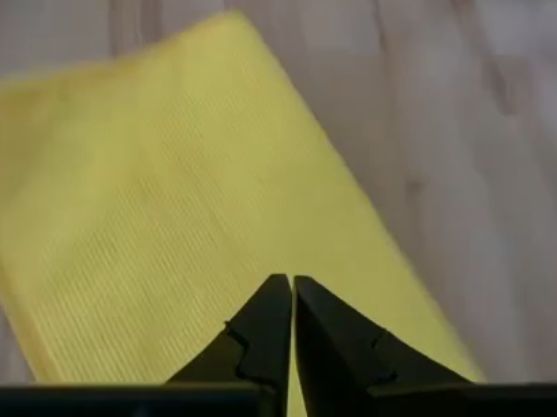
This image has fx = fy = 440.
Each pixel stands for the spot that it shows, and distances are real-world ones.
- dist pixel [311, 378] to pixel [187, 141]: 12.7 cm
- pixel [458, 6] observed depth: 29.6 cm
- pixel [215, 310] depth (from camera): 16.6 cm
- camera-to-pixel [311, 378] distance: 8.4 cm
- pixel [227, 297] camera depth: 16.9 cm
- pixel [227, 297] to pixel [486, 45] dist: 23.8 cm
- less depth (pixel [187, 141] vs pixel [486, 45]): Pixel [187, 141]
